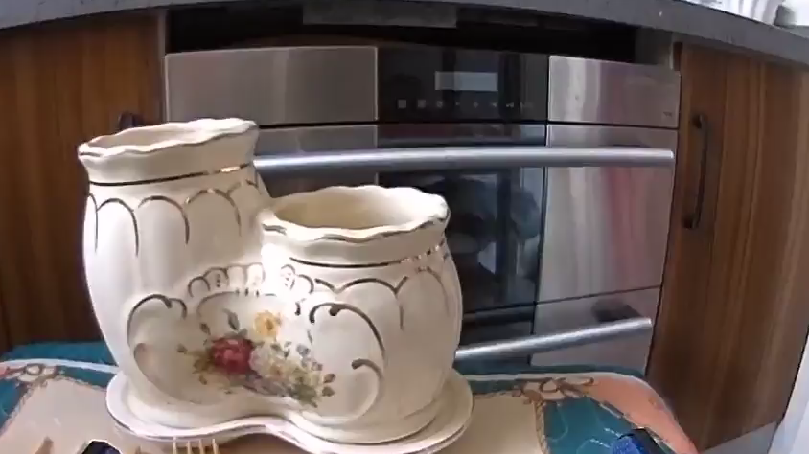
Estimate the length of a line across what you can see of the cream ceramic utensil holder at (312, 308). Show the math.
Actual size ~ 16.2 cm
Edge pixels: (85, 265), (460, 294)
Size in pixels = sqrt((460 - 85)**2 + (294 - 265)**2) = 376 px
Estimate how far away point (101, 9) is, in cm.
43.0
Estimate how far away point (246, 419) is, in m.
0.267
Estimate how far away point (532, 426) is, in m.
0.288
